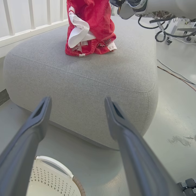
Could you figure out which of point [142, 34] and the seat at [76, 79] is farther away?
point [142, 34]
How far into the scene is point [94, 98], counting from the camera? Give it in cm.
36.7
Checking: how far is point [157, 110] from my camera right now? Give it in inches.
33.7
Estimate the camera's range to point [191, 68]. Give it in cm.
156.0
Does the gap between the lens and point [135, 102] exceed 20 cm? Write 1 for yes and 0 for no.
1
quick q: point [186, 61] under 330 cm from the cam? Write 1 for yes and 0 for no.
1
